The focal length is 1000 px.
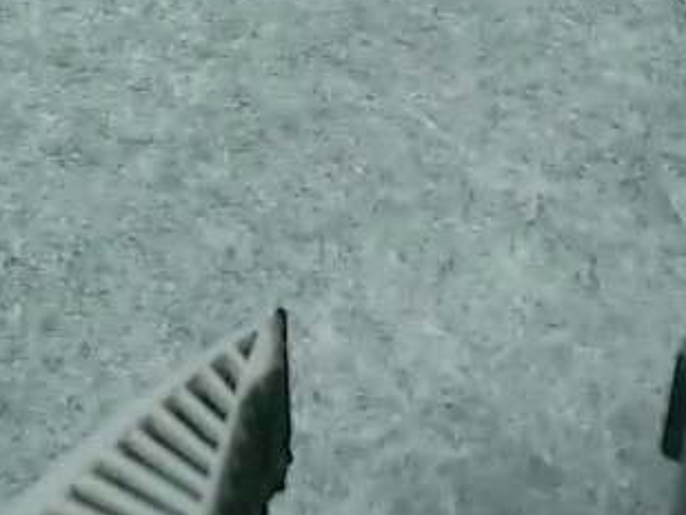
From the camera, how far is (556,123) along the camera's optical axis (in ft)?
0.88

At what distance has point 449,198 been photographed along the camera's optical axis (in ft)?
0.84

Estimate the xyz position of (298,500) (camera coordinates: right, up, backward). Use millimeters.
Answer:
(-9, -52, -217)

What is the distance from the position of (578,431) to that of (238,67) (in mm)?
131

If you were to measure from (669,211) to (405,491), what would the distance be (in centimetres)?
10.3

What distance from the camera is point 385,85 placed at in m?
0.27

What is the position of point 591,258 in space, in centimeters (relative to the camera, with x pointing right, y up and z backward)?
(6.3, 0.0, -24.9)

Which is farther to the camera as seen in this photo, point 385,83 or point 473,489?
point 385,83

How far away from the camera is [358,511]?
0.22 m

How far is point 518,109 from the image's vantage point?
0.27 m

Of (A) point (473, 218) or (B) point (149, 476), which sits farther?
(A) point (473, 218)

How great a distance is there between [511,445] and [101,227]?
0.11 metres

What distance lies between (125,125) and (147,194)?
22mm

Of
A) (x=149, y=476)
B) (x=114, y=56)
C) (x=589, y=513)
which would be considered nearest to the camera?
(x=149, y=476)

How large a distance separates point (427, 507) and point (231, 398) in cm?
11.4

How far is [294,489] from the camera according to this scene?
0.22 m

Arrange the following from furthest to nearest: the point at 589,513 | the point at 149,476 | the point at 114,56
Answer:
the point at 114,56, the point at 589,513, the point at 149,476

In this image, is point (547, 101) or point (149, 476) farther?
point (547, 101)

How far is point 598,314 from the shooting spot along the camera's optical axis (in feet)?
0.79

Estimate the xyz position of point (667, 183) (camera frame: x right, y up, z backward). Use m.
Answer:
(0.086, 0.020, -0.262)

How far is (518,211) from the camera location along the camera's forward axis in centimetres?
25.5

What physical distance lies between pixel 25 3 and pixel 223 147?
0.07 metres

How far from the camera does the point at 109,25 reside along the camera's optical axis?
27.6 cm
